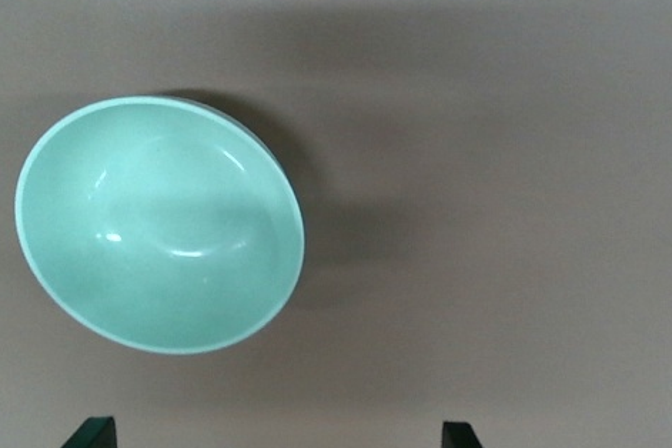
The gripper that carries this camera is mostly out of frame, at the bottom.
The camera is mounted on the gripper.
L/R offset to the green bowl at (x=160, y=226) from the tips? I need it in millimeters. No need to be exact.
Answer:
77mm left or so.
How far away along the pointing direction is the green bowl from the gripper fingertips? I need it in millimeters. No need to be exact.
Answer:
151mm along the approach axis.
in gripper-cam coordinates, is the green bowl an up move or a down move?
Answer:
Shift up, then it points at the green bowl.
